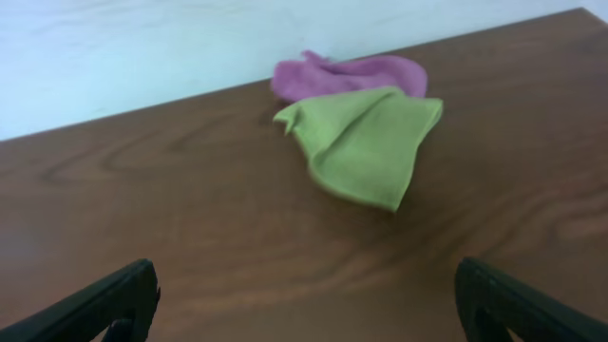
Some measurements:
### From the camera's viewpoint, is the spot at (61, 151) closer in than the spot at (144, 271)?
Nope

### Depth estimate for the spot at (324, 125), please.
Approximately 361 millimeters

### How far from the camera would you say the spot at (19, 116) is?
Approximately 513 millimeters

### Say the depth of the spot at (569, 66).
Approximately 420 millimeters

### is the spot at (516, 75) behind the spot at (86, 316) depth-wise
Yep

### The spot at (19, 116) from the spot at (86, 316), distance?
Approximately 630 millimeters

